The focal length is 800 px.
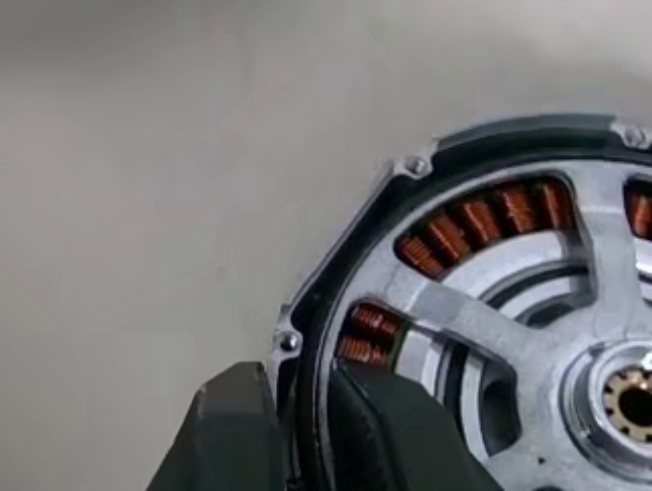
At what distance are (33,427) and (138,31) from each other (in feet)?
0.256

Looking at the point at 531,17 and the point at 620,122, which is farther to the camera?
the point at 531,17

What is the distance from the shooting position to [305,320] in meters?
0.107

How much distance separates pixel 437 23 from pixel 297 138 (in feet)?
0.112

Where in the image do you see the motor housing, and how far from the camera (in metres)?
(580, 423), 0.098 metres

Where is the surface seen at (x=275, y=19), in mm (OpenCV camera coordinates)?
(-10, -43, 156)

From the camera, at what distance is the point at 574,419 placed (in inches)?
3.87

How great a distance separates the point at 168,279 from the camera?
14.2cm

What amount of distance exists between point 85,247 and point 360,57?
62mm

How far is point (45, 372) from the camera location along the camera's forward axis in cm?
13.7

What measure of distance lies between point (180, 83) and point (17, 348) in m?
0.058

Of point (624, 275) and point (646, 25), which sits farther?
point (646, 25)

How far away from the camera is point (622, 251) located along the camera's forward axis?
106 millimetres

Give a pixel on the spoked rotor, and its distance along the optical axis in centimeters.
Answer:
[640,405], 10.0 centimeters

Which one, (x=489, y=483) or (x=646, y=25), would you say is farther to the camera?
(x=646, y=25)

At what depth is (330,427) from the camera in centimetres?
9.0

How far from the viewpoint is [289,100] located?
15.1 centimetres

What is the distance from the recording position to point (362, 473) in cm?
7.8

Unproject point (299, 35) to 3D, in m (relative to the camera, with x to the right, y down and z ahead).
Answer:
(-0.005, -0.040, 0.155)
